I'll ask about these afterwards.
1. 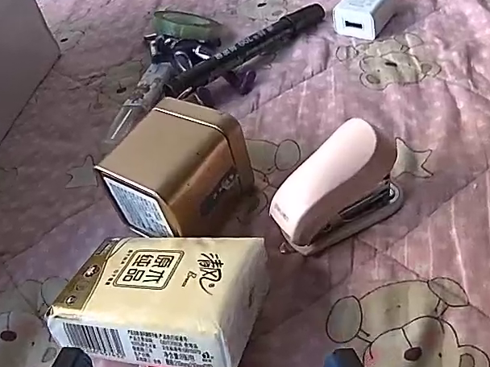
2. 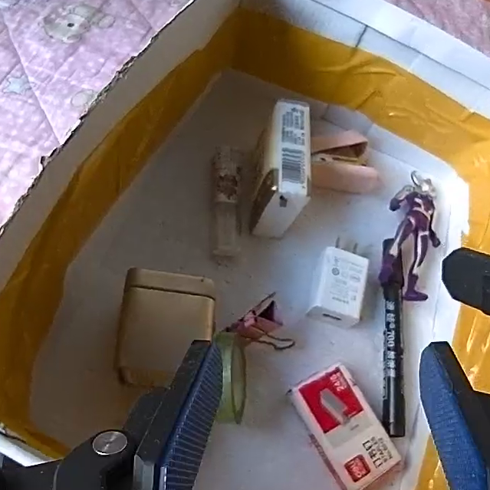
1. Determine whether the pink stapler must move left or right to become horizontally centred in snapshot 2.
left
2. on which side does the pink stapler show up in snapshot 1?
right
